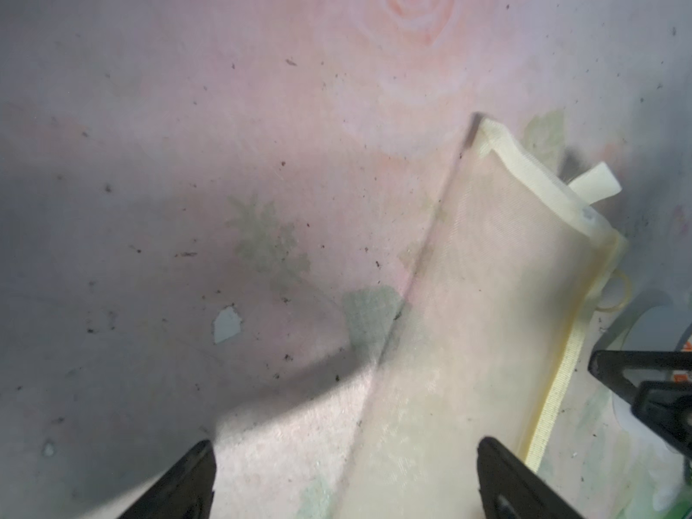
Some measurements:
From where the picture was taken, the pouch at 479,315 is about 15 cm away.
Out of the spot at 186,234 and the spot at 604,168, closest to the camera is the spot at 186,234.
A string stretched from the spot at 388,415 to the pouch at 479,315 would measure 7 cm.
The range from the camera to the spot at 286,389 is 11 cm.
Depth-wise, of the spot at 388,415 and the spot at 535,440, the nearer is the spot at 388,415.
